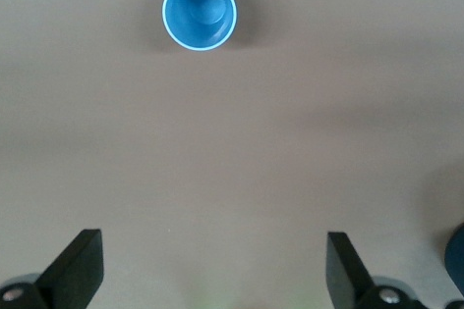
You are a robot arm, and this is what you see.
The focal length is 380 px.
lateral move to align with the cup near (198, 7) - Left: 4.5 centimeters.
